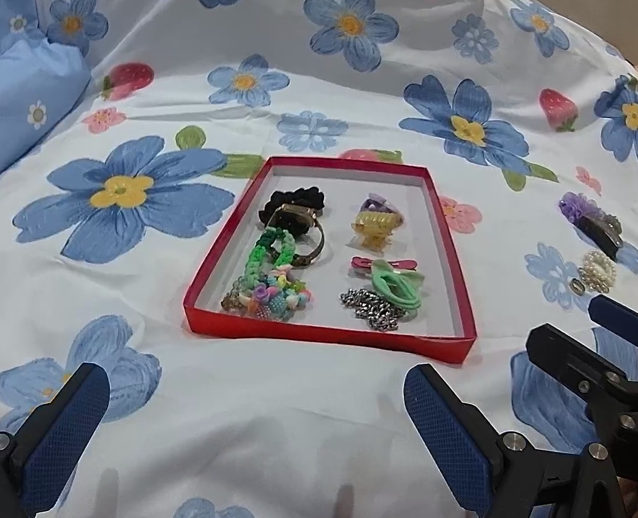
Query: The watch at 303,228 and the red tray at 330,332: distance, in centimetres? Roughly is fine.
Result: about 15 cm
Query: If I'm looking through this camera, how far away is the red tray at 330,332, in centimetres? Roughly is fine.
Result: about 23 cm
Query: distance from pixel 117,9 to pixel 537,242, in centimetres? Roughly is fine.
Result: about 81 cm
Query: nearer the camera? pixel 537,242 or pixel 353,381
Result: pixel 353,381
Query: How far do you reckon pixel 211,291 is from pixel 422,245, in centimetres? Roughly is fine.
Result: about 21 cm
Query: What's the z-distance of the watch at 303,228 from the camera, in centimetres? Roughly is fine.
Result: about 35 cm
